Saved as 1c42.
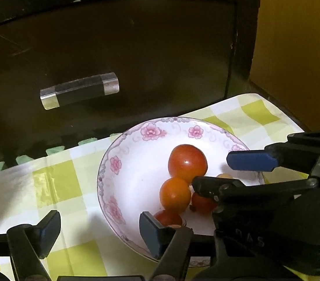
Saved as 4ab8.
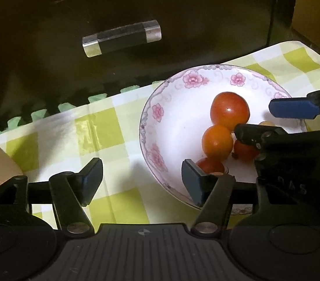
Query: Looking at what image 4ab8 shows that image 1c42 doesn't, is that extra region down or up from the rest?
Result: down
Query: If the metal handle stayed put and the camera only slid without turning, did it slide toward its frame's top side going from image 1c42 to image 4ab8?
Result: no
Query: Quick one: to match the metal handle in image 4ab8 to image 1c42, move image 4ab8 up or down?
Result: down
